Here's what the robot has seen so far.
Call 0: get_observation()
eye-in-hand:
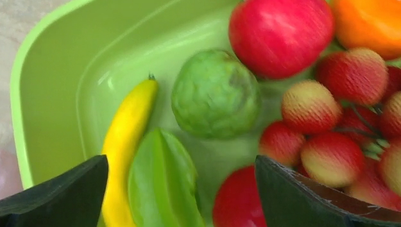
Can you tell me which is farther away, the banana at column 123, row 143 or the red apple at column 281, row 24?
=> banana
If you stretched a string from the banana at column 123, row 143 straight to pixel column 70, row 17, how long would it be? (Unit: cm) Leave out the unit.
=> 10.6
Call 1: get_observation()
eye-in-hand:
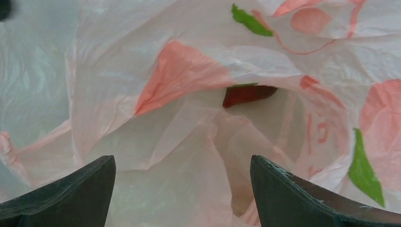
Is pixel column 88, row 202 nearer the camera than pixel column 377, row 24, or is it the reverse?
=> pixel column 88, row 202
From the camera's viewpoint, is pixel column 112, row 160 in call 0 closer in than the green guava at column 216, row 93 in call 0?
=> nope
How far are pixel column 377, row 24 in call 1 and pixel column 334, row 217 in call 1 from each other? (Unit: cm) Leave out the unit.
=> 16.8
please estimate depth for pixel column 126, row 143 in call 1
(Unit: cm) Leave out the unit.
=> 27.4
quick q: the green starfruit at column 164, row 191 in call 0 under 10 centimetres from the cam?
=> nope
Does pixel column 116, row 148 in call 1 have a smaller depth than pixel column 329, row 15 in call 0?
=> nope
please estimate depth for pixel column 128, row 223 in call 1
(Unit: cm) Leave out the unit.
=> 25.8
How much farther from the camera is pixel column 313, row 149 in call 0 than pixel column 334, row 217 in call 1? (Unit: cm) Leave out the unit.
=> 12.5
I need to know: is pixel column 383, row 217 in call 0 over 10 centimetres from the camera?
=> nope
